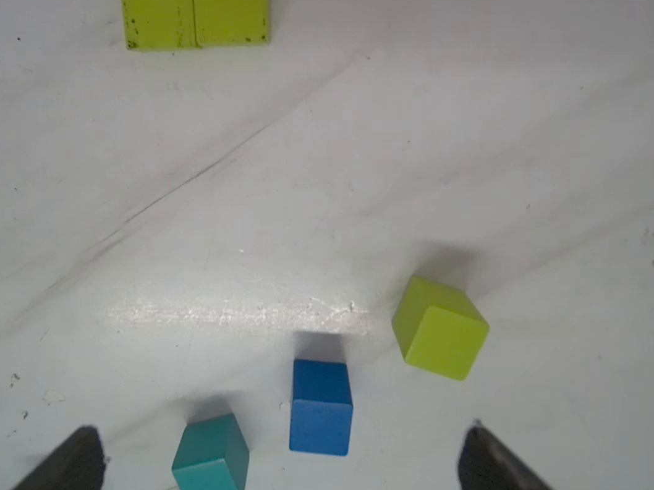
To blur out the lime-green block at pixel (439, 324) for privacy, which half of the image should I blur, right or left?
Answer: right
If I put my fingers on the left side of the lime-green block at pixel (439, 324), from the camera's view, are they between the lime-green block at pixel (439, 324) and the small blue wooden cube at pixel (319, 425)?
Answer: yes
